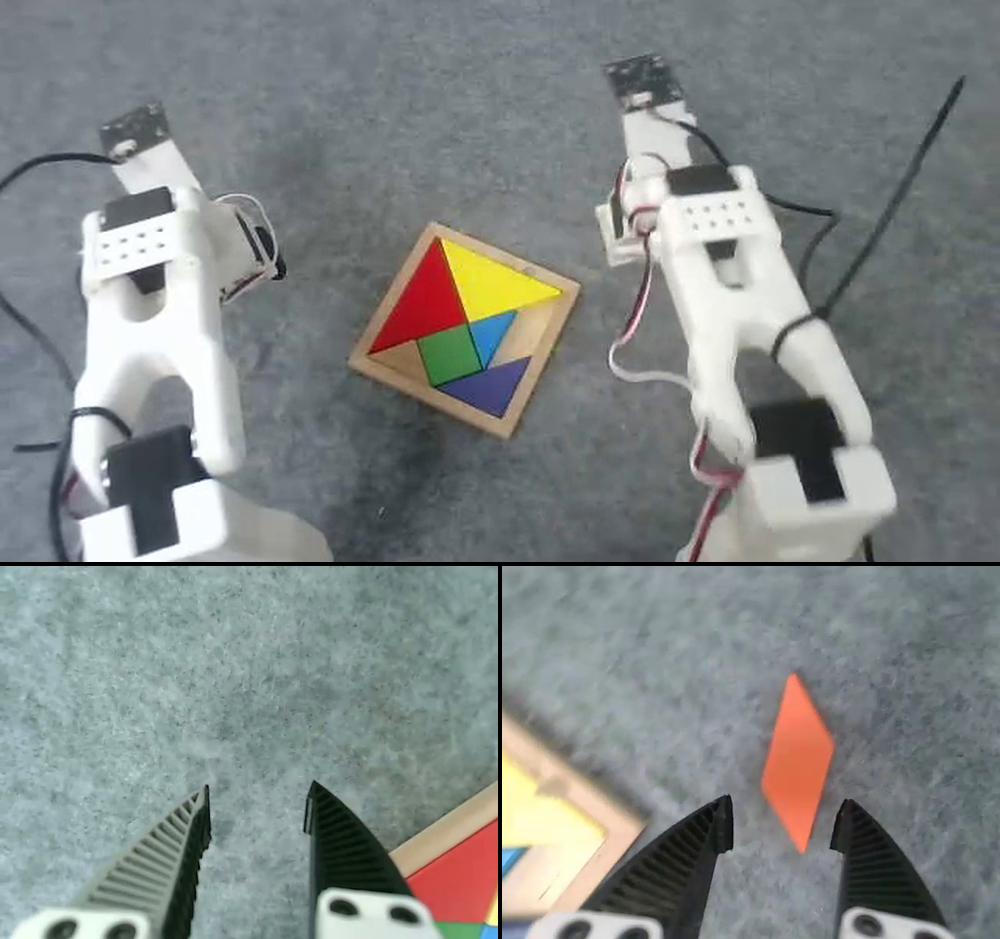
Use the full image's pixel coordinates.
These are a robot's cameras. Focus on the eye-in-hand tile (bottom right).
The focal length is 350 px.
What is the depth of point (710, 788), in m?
0.154
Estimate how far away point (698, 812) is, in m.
0.117
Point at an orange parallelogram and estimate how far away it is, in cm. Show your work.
Pixel: (797, 760)
Edge pixels: (768, 755), (828, 770)
Span in the image = √((828 - 768)² + (770 - 755)²) = 62 px
Actual span ≈ 2.6 cm
Depth = focal length × actual span / span in the image = 350 × 2.6 / 62 = 14.7 cm
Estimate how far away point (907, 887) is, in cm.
8.6
